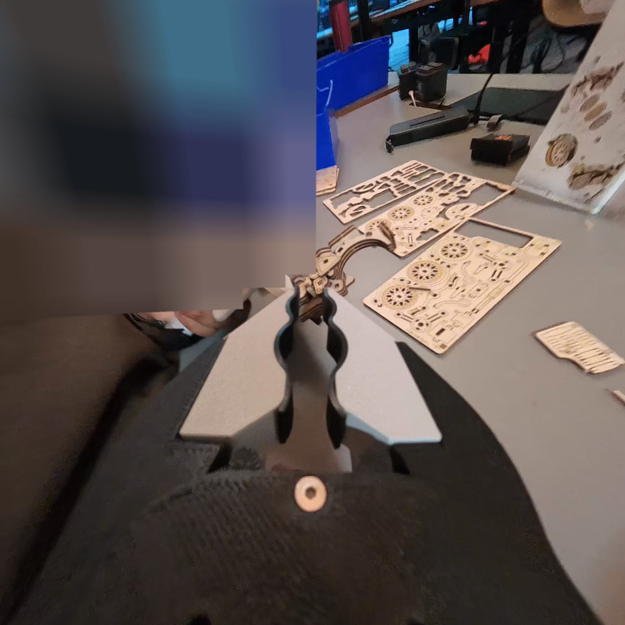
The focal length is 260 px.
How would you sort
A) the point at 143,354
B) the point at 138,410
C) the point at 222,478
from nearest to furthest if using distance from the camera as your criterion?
1. the point at 222,478
2. the point at 138,410
3. the point at 143,354

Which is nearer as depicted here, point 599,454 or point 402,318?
point 599,454

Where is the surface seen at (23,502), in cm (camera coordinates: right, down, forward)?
(-14.2, 9.3, 12.9)

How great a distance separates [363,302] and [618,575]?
0.696ft

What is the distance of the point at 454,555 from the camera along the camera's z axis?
42 millimetres

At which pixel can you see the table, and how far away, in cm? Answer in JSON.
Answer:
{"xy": [507, 422], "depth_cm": 16.6}

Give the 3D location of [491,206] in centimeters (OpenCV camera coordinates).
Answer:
(20.7, -12.2, 30.3)

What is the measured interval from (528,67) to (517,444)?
2637 mm

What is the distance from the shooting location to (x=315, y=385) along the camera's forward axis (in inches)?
8.73

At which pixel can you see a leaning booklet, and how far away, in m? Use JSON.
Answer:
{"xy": [575, 128], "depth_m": 0.247}

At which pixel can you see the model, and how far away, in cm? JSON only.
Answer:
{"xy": [341, 257], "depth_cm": 17.9}

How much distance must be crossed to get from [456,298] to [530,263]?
7.3cm

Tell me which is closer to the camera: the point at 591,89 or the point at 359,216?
the point at 591,89

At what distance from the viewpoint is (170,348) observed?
25.2cm

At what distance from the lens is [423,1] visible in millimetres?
1815

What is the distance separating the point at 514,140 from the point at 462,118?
150mm

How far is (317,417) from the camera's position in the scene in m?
0.20

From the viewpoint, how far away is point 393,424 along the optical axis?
0.07m

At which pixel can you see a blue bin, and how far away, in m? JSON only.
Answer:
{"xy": [352, 71], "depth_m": 0.727}

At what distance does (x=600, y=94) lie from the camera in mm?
227

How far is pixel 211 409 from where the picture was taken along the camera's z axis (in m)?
0.07
